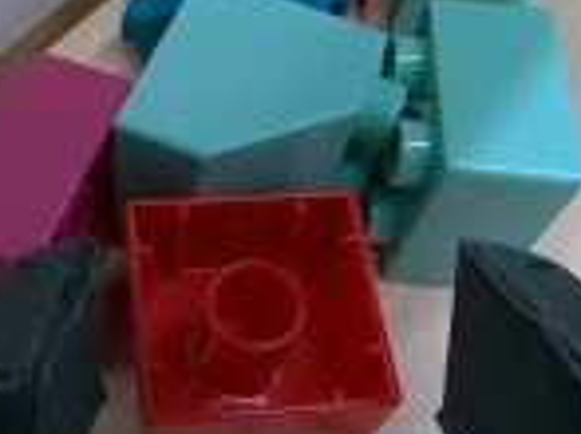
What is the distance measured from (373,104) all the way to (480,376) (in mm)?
46

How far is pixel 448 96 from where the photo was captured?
121mm

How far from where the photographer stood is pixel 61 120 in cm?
10.9

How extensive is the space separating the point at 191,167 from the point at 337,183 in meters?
0.03

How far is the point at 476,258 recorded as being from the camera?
0.309ft

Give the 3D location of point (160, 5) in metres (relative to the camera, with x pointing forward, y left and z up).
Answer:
(0.144, 0.022, 0.035)

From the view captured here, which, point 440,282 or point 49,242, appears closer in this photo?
point 49,242

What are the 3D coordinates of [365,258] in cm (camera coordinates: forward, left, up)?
(9.9, -0.8, -0.5)

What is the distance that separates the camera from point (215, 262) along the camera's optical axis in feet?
0.35

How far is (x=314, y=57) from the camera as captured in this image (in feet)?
0.40

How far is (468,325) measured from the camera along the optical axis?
3.74 inches

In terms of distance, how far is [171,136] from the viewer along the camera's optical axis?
11.0 cm

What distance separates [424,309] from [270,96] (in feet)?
0.15

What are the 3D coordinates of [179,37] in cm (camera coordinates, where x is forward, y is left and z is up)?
(11.9, 1.6, 2.5)

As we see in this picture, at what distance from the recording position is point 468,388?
0.10 meters

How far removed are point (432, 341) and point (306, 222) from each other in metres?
0.04

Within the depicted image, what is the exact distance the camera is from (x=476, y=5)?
0.13m

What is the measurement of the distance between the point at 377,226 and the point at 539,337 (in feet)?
0.18

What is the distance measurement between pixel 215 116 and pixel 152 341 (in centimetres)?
3.2
